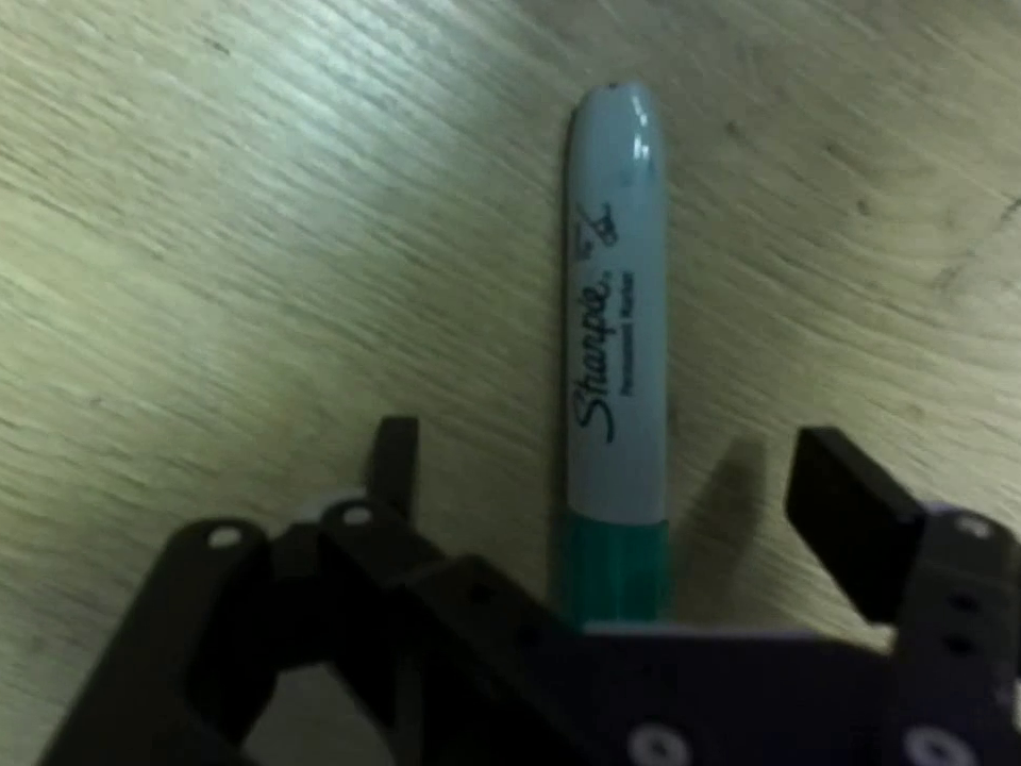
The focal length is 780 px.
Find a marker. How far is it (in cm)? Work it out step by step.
Location: (616, 576)
Edges: (566, 354), (666, 354)
Size in pixels = 666 - 566 = 100 px
Actual size ≈ 2.1 cm
Distance = focal length * actual size / size in pixels = 780 * 2.1 / 100 = 16.4 cm
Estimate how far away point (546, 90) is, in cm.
16.8
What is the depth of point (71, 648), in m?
0.160
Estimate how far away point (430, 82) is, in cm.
16.4
